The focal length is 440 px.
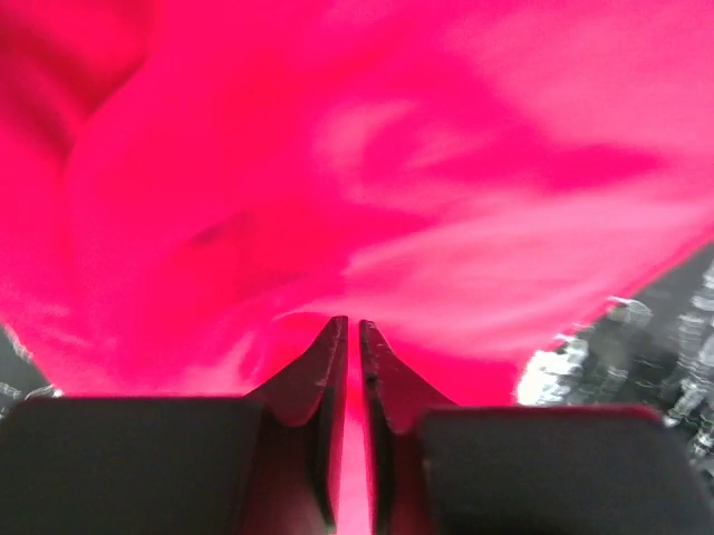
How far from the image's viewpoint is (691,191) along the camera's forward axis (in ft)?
0.641

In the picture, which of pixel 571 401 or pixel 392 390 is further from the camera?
pixel 571 401

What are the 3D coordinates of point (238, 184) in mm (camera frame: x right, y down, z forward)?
(-42, -30, 150)

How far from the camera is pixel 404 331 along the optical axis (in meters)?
0.199

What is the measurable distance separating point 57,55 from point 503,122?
0.446ft

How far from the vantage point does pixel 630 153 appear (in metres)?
0.175

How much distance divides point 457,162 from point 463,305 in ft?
0.230

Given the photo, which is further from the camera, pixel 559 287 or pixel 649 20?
pixel 559 287

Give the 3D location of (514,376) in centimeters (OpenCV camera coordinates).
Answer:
(8.6, 5.8, 24.0)

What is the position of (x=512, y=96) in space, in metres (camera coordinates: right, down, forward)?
(0.053, -0.060, 0.148)

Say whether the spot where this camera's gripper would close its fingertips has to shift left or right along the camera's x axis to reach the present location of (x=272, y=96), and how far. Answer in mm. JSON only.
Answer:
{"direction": "left", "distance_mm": 24}

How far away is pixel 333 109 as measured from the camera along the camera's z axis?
137 mm

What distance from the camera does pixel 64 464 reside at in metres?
0.031

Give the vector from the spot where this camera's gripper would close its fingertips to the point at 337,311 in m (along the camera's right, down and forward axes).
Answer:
(-0.007, -0.002, 0.038)

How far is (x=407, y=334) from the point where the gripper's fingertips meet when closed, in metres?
0.058

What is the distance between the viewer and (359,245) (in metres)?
0.171

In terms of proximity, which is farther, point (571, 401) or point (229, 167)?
point (571, 401)

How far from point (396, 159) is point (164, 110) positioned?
0.075 metres

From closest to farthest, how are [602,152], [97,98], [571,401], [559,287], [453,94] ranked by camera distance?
[97,98]
[453,94]
[602,152]
[559,287]
[571,401]

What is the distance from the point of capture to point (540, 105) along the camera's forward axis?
153 millimetres

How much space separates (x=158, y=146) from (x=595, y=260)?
190mm

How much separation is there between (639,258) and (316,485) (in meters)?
0.202

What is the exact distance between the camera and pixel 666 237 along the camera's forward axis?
20.8 centimetres

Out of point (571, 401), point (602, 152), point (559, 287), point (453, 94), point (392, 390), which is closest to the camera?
point (392, 390)

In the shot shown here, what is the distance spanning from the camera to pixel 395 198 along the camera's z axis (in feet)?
0.527

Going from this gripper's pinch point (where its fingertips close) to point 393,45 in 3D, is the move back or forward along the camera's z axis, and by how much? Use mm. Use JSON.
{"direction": "back", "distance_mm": 19}

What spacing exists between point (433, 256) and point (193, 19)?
0.116 metres
